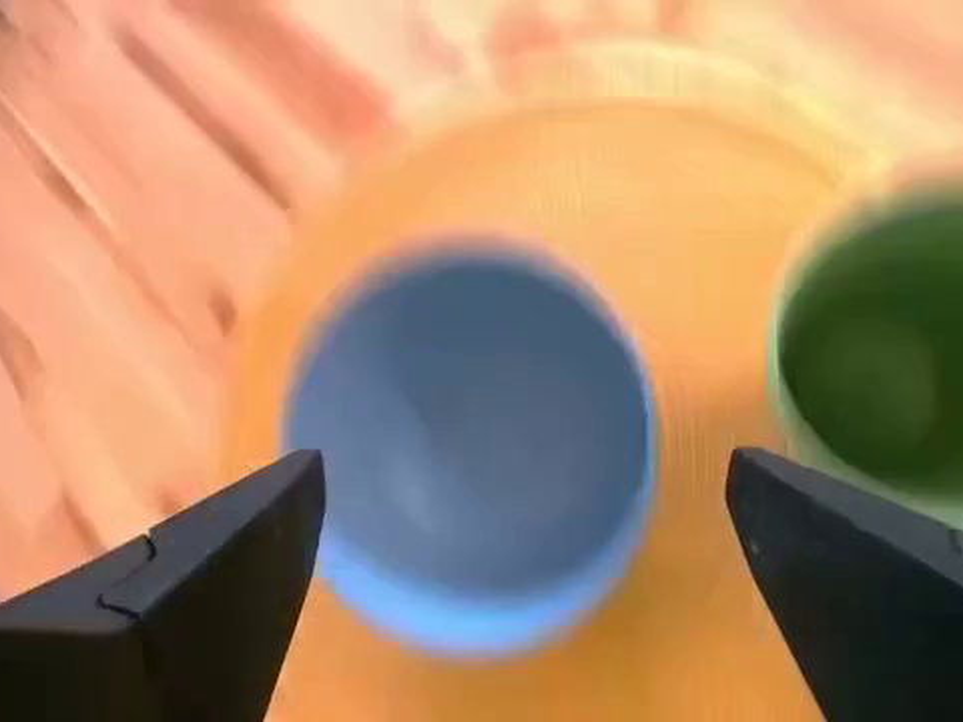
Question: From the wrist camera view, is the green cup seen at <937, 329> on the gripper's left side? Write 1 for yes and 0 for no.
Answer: 0

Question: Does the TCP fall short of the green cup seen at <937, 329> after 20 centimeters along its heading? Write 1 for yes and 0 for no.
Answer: 0

